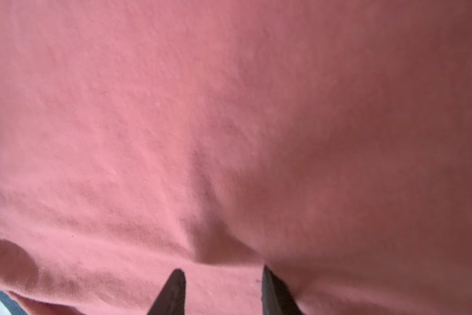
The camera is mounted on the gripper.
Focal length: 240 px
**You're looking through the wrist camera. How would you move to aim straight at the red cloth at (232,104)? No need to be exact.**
Right 0 centimetres, up 6 centimetres.

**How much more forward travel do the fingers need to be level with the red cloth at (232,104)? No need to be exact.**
Approx. 1 centimetre.

